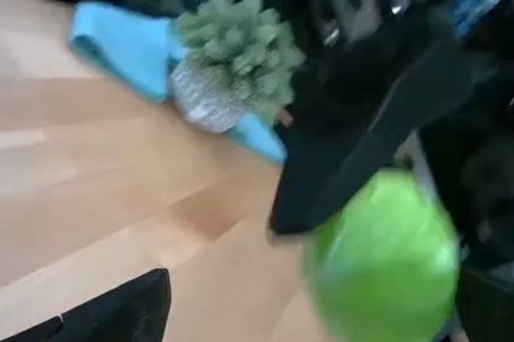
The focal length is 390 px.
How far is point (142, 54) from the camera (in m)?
0.429
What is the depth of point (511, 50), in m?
0.185
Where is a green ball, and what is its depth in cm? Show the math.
Position in the image: (381, 254)
Edge pixels: (334, 215), (440, 329)
Size in pixels = sqrt((440 - 334)^2 + (329 - 215)^2) = 156 px
Physical size: about 4.0 cm
Distance = focal length * physical size / size in pixels = 390 * 4.0 / 156 = 10.0 cm
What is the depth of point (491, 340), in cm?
8.0
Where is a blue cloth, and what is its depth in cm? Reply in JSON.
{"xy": [124, 41], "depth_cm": 41.4}
